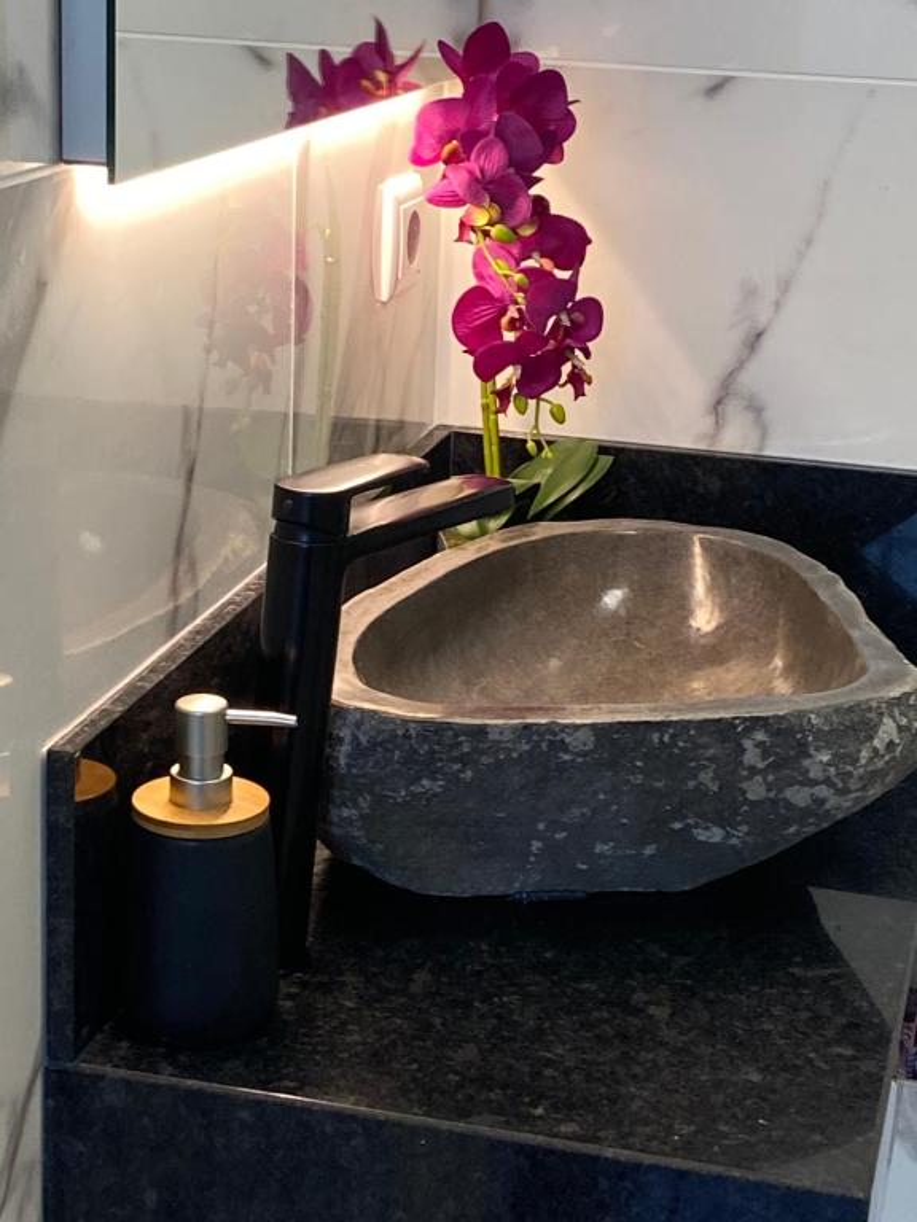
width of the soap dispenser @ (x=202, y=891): 7 cm
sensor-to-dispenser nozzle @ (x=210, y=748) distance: 144 cm
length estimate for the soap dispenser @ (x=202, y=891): 17 cm
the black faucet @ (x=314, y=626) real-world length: 27 cm
